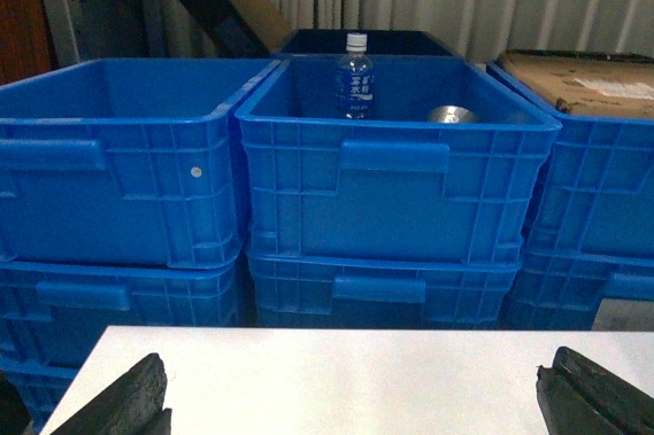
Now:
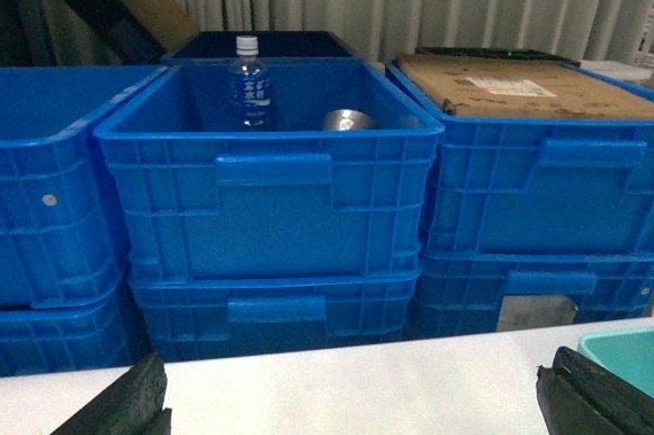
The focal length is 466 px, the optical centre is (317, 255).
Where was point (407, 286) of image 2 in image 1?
[506, 278]
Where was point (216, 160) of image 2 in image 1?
[342, 144]
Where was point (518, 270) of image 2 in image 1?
[621, 272]
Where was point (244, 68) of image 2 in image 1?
[351, 63]
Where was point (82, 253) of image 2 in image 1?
[215, 221]
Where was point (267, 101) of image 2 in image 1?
[370, 96]
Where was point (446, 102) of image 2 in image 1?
[560, 101]
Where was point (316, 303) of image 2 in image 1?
[417, 287]
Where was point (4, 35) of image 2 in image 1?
[129, 29]
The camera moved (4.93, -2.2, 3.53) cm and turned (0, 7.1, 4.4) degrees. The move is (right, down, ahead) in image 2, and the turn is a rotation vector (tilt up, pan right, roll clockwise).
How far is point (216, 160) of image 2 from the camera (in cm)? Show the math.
Same point in image 1: (342, 144)
Lens distortion: small
Without the rotation = (342, 144) rotated by (0, -7.1, -4.4) degrees = (276, 144)
Parallax in x = 276 - 216 = 60 px
Pixels from centre = 276 - 317 = -41 px
Depth = (focal length * move right - pixels from centre * move ahead) / parallax = (466 * 4.93 - (-41) * 3.53) / 60 = (2297.38 - (-144.73)) / 60 = 2442.11 / 60 = 40.7 cm
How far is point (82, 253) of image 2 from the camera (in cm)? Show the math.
Same point in image 1: (215, 221)
Lens distortion: small
Without the rotation = (215, 221) rotated by (0, -7.1, -4.4) degrees = (150, 230)
Parallax in x = 150 - 82 = 68 px
Pixels from centre = 150 - 317 = -167 px
Depth = (focal length * move right - pixels from centre * move ahead) / parallax = (466 * 4.93 - (-167) * 3.53) / 68 = (2297.38 - (-589.51)) / 68 = 2886.89 / 68 = 42.5 cm
